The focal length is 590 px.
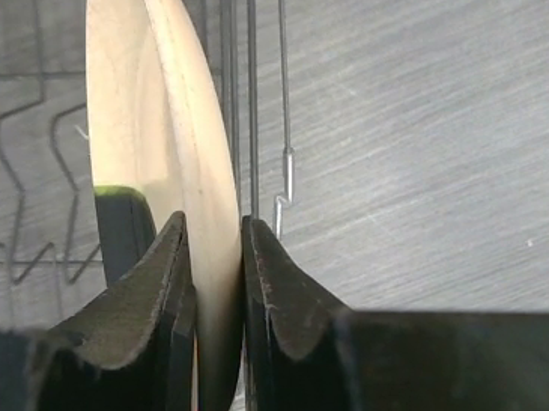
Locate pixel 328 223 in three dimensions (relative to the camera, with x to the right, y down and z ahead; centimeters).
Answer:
(3.2, 1.0, 36.0)

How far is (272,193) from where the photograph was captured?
0.353 m

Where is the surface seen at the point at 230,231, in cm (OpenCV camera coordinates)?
(-0.9, 0.5, 12.1)

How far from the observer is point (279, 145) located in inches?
13.59

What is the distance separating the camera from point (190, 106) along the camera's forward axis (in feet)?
0.388

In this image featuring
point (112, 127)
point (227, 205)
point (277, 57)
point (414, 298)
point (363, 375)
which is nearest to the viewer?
point (363, 375)

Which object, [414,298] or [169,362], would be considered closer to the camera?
[169,362]

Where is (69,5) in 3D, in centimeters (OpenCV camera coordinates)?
(-11.5, -11.2, 31.6)

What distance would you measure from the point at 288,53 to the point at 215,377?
244mm

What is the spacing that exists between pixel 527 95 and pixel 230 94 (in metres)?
0.170

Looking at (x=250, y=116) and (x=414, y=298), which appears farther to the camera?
(x=414, y=298)

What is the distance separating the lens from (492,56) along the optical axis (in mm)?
336

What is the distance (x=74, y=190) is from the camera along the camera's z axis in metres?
0.348

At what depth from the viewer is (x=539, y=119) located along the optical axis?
34.8cm

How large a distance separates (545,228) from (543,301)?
48 mm

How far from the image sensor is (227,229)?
0.393 feet

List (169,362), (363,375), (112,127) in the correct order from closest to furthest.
(363,375) → (169,362) → (112,127)

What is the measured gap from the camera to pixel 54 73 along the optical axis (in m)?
0.327

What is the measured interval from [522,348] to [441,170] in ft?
1.085

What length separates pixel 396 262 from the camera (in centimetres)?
37.0

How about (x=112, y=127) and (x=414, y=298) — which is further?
(x=414, y=298)

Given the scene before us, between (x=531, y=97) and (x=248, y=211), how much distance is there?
0.176 m

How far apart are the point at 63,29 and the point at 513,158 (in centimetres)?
27.1
